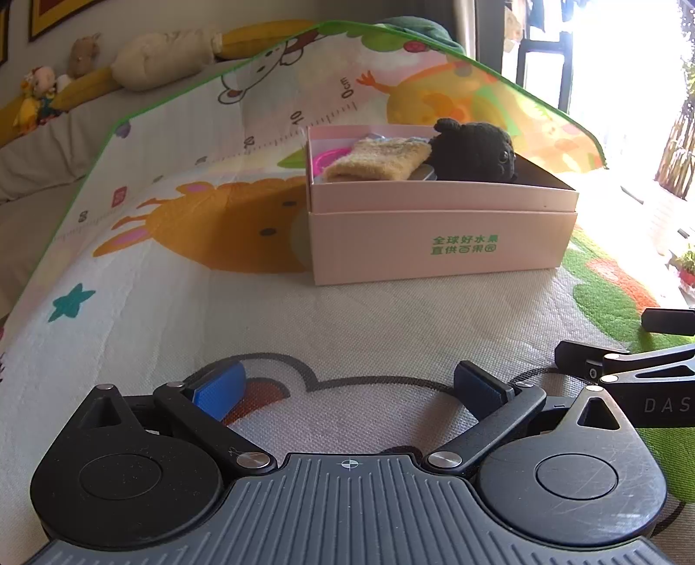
Question: Which of these two is further from the camera: the spot at (490,239), the spot at (372,107)?
Answer: The spot at (372,107)

Question: Which is nearer in depth, the spot at (251,43) or the spot at (376,175)?
Answer: The spot at (376,175)

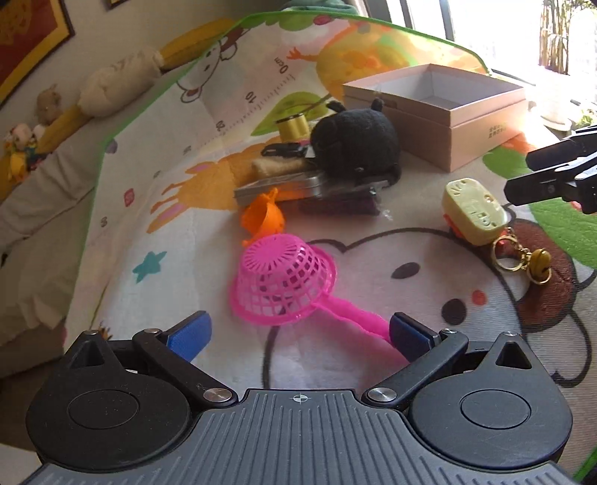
Question: Which of these two is further from the camera: the spot at (309,159), the spot at (355,287)?
Answer: The spot at (309,159)

Question: Which is nearer in depth, the spot at (298,214) or the spot at (432,30)?
Answer: The spot at (298,214)

